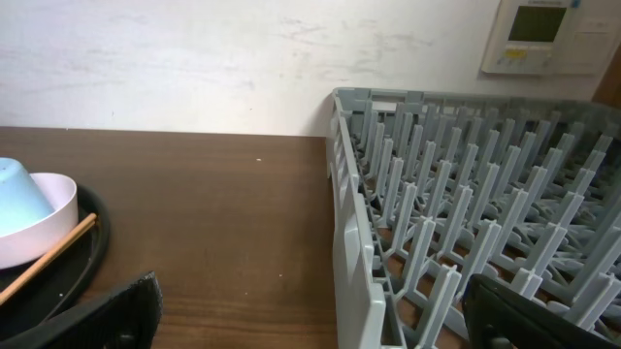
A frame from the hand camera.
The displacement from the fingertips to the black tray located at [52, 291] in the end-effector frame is 0.233 m left, 0.145 m down and 0.140 m forward.
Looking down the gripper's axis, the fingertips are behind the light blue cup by 0.190 m.
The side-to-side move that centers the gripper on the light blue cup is 0.276 m left.
